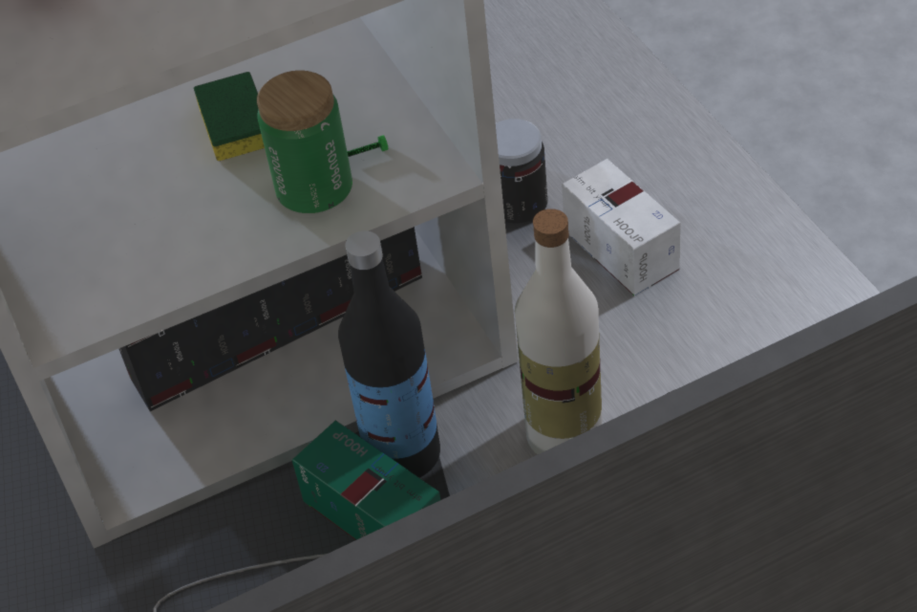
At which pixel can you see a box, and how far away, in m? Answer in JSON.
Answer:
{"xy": [622, 227], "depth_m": 1.700}

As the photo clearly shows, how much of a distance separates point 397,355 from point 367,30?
371 mm

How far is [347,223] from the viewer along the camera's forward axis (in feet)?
4.811

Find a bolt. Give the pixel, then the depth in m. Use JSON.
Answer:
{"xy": [369, 147], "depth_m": 1.517}

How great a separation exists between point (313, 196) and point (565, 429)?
13.10 inches

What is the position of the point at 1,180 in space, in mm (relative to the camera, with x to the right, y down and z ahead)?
(-432, -119, 1544)

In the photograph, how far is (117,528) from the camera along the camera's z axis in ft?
5.176

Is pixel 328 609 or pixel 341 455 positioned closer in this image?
pixel 328 609

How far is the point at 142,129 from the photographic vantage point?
1.574 metres

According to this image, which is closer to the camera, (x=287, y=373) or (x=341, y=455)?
(x=341, y=455)

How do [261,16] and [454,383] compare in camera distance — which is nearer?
[261,16]

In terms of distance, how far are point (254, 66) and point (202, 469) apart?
0.401 metres

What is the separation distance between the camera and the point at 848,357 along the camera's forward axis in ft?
3.666

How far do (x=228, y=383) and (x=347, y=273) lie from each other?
0.544ft

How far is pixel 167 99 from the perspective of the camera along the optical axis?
1.600 m

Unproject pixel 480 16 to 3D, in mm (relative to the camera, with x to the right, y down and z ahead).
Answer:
(19, -238, 1347)

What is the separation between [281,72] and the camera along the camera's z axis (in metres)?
1.612

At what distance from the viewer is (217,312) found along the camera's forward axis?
162.1cm

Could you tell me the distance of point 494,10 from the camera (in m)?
2.068
